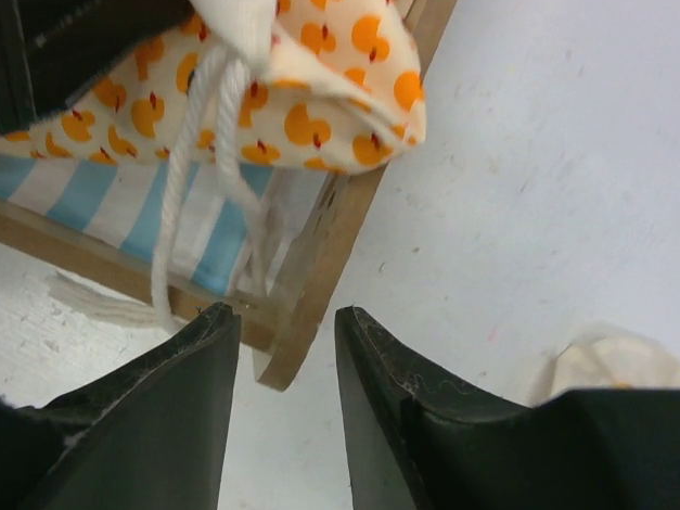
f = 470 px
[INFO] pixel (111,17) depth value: 5 inches
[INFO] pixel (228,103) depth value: 6 inches
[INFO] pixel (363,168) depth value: 7 inches
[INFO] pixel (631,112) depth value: 15 inches
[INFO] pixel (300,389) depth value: 13 inches
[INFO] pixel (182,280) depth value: 8 inches
